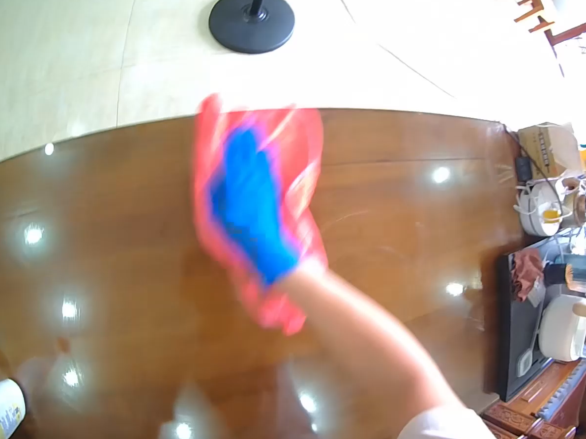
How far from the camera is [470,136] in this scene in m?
0.51

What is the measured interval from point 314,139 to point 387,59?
1.869 ft

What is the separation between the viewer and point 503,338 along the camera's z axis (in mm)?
486

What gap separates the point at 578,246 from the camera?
1.935 feet

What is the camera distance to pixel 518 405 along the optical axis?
36.07 inches

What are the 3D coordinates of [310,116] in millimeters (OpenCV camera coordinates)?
(21, -146, 413)

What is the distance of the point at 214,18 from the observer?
2.943ft

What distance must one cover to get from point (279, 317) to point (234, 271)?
0.09 metres

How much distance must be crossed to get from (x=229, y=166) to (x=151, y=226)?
0.14 metres

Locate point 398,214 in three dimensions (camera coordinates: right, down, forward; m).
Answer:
(0.162, -0.008, 0.447)

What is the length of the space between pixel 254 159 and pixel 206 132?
7.3 cm

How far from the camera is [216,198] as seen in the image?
14.50 inches

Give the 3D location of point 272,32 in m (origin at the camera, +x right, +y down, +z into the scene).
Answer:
(-0.100, -0.665, 0.938)

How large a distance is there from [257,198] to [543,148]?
62.8 centimetres

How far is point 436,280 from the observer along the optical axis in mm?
482

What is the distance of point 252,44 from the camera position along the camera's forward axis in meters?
0.93

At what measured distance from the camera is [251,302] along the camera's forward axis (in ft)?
1.24
